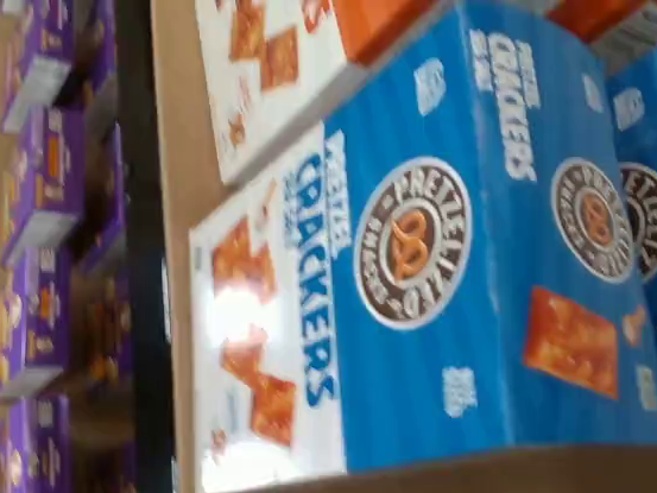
Any idea how wide the blue box seen at <444, 220> is? Reply in plain English. -> Roughly 136 millimeters.
Report the depth value at the blue box seen at <444, 220>. Reply in plain English. -> Roughly 222 millimeters.
